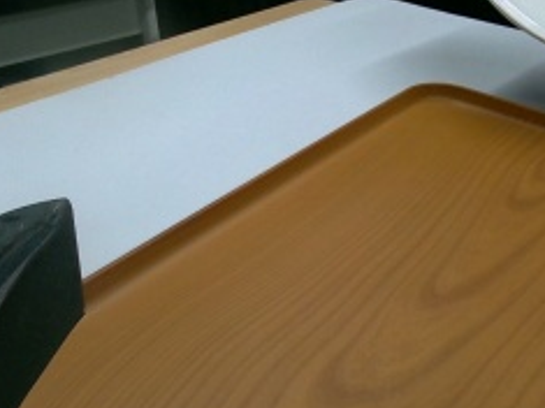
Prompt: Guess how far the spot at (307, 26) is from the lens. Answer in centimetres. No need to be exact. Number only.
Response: 58

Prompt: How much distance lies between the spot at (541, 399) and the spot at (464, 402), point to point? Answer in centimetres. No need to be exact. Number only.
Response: 3

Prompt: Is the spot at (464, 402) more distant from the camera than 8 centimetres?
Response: Yes

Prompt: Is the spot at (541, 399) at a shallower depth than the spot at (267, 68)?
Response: Yes

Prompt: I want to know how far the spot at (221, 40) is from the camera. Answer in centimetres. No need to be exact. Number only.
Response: 55

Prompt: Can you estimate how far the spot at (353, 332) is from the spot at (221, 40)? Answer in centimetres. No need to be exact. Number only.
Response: 41

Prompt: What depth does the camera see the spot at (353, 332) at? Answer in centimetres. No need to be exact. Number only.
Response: 23

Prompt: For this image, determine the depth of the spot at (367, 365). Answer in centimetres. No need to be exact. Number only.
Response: 21

